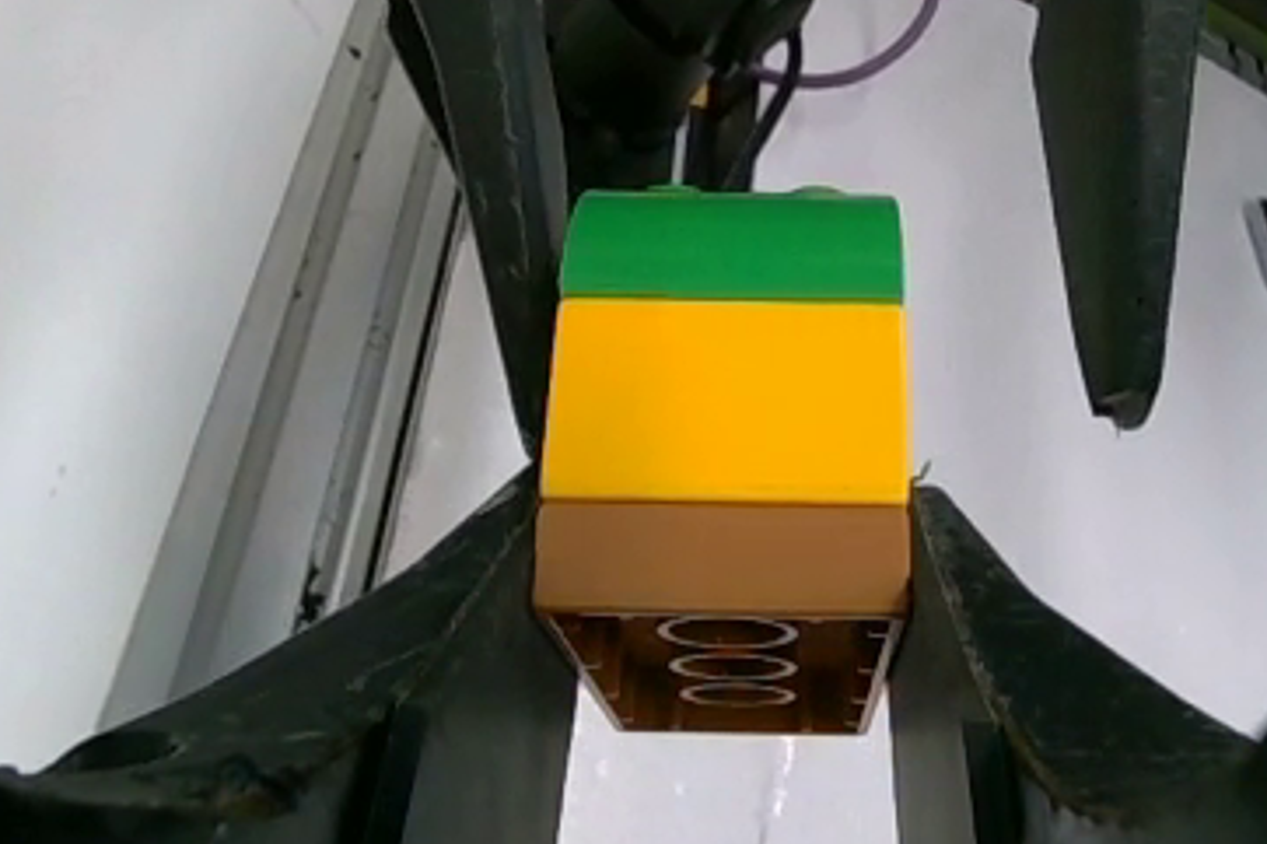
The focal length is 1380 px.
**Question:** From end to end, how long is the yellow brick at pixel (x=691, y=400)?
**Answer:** 1.2 in

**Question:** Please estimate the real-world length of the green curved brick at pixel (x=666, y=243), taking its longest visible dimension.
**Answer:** 1.2 in

